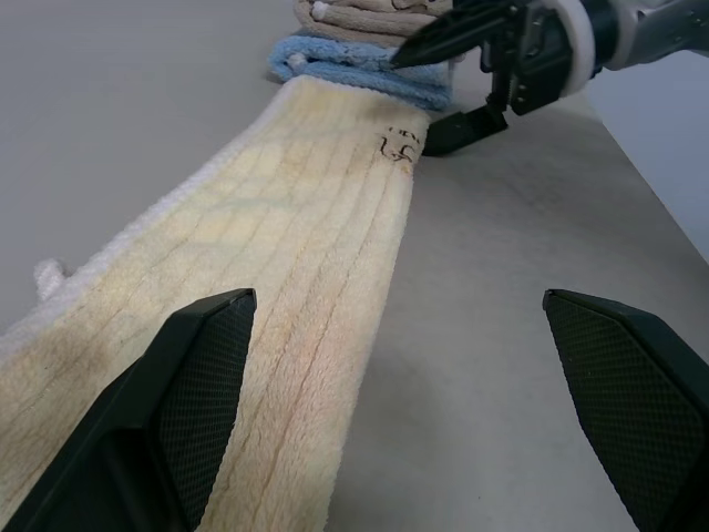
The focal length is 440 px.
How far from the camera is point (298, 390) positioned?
14.4cm

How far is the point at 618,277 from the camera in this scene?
233mm

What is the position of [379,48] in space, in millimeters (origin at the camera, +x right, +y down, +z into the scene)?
(22, -188, 367)

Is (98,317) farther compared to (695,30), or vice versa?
(695,30)

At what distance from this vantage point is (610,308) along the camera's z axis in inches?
3.22

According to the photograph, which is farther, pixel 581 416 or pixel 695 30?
pixel 695 30

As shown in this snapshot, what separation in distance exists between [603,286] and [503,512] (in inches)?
5.54

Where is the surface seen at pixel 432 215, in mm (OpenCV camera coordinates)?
(45, -31, 253)

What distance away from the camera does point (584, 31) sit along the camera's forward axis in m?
0.25

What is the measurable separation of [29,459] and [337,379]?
0.296 ft

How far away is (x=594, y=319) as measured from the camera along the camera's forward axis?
0.08 meters

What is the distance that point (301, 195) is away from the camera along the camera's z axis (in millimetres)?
233

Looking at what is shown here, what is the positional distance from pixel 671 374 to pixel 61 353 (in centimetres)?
16.5

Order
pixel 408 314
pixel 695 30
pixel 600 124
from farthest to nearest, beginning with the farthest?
pixel 600 124
pixel 695 30
pixel 408 314

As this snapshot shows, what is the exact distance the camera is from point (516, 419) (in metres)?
0.16

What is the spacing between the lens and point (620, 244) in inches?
10.16

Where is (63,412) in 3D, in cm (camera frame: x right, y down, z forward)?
(-8.5, 4.2, 12.6)

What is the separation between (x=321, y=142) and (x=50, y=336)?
0.608ft

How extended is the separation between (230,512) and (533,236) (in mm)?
210

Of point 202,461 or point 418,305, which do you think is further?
point 418,305

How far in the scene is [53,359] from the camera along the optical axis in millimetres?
141

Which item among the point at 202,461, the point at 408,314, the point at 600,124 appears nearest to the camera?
the point at 202,461

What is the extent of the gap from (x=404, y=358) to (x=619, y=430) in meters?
0.10
